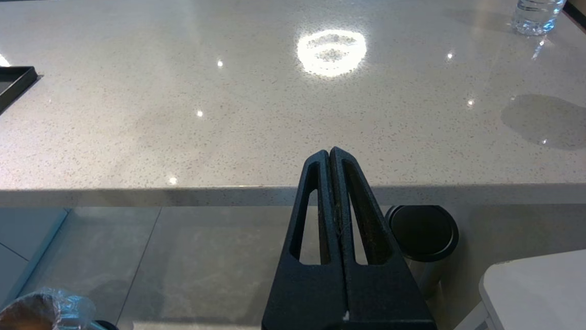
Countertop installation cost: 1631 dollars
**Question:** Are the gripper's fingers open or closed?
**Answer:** Closed.

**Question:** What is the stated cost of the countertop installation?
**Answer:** The countertop installation costs 1631 dollars.

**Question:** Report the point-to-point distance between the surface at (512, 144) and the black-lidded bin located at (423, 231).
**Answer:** 558 mm

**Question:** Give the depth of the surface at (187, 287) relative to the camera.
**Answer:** 1152 mm

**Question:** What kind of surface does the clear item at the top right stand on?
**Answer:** It stands on a shiny, pale, speckled countertop.

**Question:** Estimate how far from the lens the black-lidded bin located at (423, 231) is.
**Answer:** 881 mm

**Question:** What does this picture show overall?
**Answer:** A black gripper points toward a pale speckled countertop, with a tiled floor and a round bin visible below.

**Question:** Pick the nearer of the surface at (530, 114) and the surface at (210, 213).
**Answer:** The surface at (530, 114)

